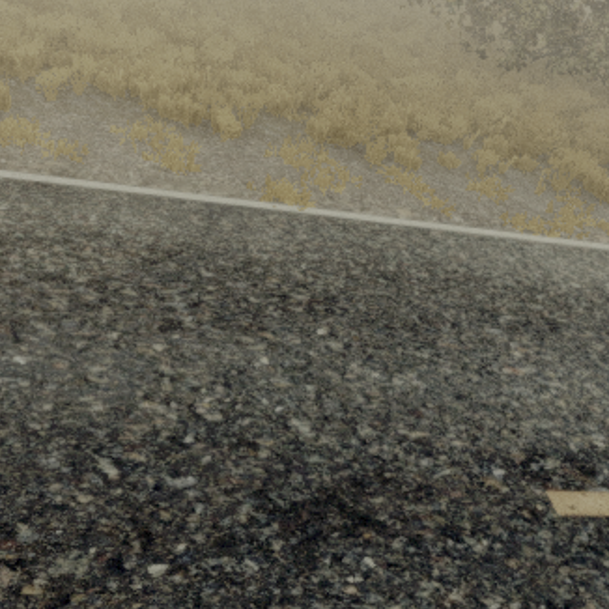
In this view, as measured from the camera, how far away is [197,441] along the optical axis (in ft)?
13.1

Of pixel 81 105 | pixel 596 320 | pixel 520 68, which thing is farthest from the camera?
pixel 520 68

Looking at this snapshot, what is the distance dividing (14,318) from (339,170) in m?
5.09

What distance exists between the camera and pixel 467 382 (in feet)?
17.1

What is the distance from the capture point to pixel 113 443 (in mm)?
3814

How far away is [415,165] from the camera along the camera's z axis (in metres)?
8.90

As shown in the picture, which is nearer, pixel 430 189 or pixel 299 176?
pixel 299 176

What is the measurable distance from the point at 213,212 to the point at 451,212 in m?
3.48

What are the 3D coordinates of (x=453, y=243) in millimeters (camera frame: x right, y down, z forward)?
(1696, -750, 7113)

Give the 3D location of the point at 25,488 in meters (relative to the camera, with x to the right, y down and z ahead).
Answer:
(-1.58, 1.02, 3.44)

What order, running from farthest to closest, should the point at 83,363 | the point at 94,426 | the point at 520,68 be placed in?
the point at 520,68
the point at 83,363
the point at 94,426

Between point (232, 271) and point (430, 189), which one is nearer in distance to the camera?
point (232, 271)

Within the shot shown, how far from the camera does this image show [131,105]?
323 inches

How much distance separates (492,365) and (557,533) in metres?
1.48

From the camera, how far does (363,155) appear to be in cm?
887

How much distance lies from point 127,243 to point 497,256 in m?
4.21

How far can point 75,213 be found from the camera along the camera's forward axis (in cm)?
558

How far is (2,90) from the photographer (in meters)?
6.93

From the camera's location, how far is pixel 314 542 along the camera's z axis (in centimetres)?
375

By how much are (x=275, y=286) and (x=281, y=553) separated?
243cm

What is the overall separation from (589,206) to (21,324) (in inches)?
325

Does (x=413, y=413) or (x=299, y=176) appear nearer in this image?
(x=413, y=413)

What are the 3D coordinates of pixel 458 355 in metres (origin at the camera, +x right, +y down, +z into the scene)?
(1.30, 0.39, 5.44)
